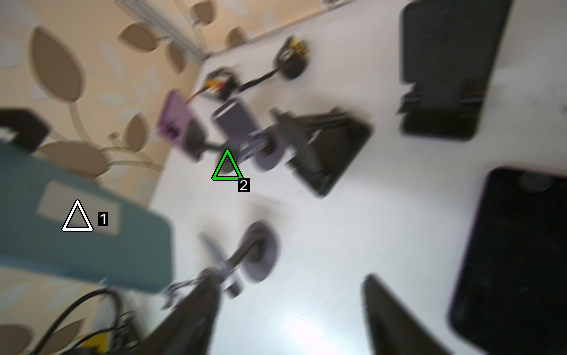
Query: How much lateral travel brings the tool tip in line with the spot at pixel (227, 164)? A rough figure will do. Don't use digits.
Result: five inches to the left
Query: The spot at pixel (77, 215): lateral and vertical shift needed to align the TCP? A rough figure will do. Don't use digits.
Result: five inches to the left, zero inches up
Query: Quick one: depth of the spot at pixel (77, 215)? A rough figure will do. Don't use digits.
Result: five inches
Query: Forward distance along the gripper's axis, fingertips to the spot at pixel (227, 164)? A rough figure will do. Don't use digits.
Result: thirteen inches
